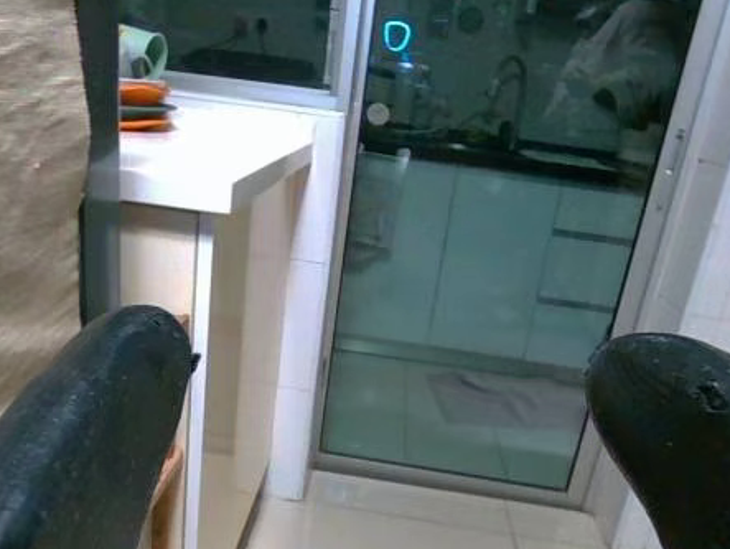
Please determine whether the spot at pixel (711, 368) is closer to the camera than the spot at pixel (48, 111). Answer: yes
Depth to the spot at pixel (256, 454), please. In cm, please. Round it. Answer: about 110 centimetres
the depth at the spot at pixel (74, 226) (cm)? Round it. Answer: about 46 centimetres
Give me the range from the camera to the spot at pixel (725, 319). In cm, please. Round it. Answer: about 107 centimetres
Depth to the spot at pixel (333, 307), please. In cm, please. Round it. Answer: about 122 centimetres
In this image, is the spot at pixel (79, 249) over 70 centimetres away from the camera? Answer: no
